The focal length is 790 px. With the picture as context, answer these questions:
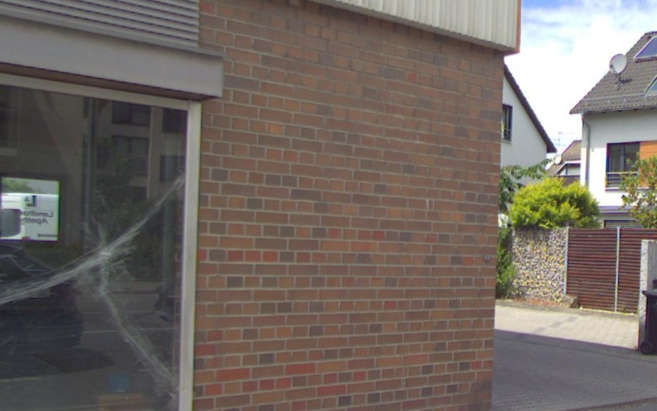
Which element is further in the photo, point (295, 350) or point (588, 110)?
point (588, 110)

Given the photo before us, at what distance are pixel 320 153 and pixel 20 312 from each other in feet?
34.8

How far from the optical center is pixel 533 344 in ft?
37.3

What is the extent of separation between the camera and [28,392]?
704cm

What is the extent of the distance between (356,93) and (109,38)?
72.5 inches

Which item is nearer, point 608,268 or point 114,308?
point 114,308

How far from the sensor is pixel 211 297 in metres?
5.15

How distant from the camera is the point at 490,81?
6422mm

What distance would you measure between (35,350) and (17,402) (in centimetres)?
321

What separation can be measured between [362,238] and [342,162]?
55 cm

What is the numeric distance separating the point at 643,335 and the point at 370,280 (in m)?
6.89

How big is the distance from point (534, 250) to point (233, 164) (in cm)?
1501

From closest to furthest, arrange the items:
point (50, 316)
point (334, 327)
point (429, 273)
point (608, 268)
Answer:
point (334, 327), point (429, 273), point (50, 316), point (608, 268)

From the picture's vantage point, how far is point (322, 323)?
555 centimetres

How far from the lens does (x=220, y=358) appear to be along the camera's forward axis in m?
5.18

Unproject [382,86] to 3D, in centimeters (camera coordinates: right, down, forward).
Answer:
(41, -84, 586)

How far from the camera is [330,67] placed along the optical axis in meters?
5.65

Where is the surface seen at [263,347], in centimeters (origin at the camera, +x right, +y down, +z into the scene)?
(-42, 91, 532)

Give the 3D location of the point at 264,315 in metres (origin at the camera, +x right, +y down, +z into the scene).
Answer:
(-0.42, 0.71, 5.34)

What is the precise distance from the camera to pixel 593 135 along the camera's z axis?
97.6ft

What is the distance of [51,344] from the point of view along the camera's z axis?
10068 millimetres

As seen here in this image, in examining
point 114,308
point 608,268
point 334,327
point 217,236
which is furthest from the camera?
point 608,268

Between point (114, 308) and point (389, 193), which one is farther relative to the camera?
point (389, 193)
